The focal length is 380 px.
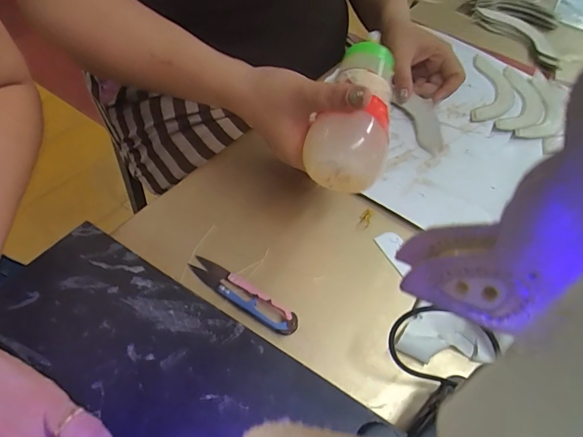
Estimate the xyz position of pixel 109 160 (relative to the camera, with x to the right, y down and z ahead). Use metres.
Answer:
(-0.663, -0.211, 1.383)

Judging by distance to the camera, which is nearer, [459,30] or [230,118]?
[230,118]

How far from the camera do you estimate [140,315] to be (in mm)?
261

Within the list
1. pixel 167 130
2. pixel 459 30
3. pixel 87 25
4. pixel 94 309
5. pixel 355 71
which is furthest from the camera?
pixel 459 30

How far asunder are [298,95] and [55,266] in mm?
219

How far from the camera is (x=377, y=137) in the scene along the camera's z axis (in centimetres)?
28.7

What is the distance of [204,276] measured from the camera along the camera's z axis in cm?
31.0

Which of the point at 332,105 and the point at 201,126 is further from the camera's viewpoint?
the point at 201,126

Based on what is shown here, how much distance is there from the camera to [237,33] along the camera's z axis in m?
0.48

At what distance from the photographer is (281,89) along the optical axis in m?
0.30

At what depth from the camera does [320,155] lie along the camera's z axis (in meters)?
0.29

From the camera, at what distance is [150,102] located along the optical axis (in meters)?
0.50

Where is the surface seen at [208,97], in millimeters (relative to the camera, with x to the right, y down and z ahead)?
(-73, -106, 330)

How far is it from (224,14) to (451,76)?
0.939 feet

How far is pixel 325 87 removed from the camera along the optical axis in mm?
279

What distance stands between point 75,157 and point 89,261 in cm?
131.1

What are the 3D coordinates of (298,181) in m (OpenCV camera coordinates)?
(0.007, -0.039, 0.389)

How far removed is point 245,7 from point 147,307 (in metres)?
0.36

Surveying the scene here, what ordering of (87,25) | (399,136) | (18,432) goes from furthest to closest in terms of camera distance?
1. (399,136)
2. (87,25)
3. (18,432)

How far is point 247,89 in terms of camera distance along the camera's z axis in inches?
12.00

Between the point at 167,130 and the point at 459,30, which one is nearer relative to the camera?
the point at 167,130

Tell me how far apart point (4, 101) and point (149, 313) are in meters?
0.20

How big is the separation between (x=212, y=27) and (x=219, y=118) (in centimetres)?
11.4
